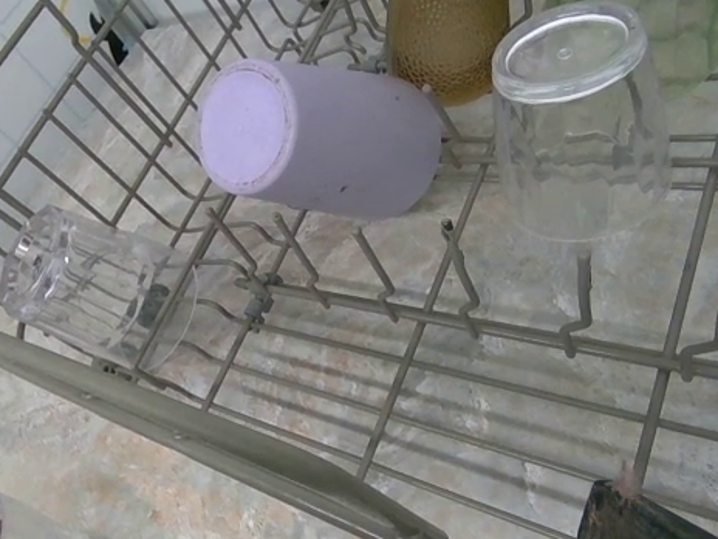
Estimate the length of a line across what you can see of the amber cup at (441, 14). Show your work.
Physical size ≈ 6.4 cm
Edges: (387, 14), (508, 14)
Size in pixels = 508 − 387 = 121 px
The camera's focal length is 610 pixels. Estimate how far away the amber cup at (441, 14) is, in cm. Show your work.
Depth = focal length × physical size ÷ size in pixels = 610 × 6.4 ÷ 121 = 32.3 cm
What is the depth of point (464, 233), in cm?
36.9
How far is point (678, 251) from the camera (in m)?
0.299
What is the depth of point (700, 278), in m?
0.288
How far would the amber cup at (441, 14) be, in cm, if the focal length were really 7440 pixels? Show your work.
Depth = focal length × physical size ÷ size in pixels = 7440 × 6.4 ÷ 121 = 393.5 cm
